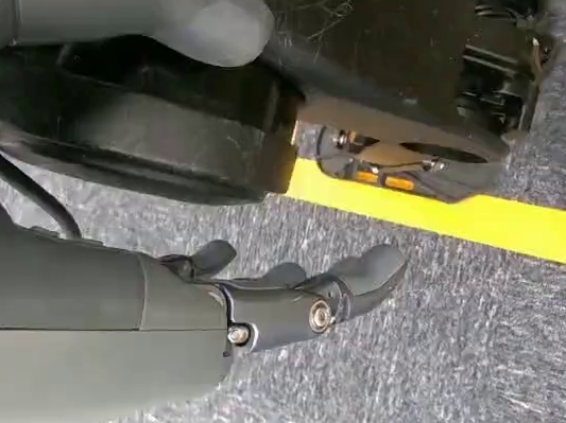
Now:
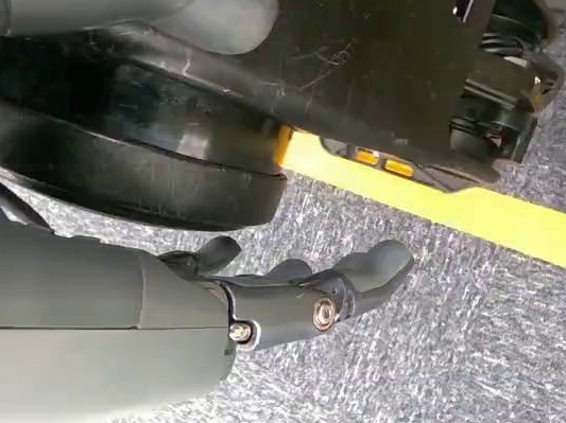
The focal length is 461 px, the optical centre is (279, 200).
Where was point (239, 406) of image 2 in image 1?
out of view
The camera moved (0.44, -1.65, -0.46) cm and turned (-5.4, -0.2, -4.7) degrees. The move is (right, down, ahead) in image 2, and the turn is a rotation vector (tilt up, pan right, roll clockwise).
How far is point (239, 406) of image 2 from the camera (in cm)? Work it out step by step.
Match in image 1: out of view, so can't triangulate
Estimated depth ~ 53.2 cm
